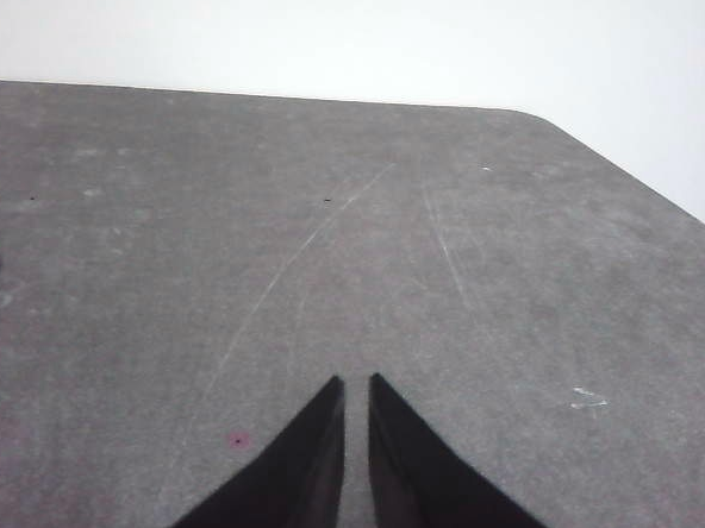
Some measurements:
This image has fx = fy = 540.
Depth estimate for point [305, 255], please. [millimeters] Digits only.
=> 391
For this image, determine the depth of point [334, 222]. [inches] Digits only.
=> 17.2
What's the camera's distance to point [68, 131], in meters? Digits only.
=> 0.514
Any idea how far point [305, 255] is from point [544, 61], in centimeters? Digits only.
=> 51.6
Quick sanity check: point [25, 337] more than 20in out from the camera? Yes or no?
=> no
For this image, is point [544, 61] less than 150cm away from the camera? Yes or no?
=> yes
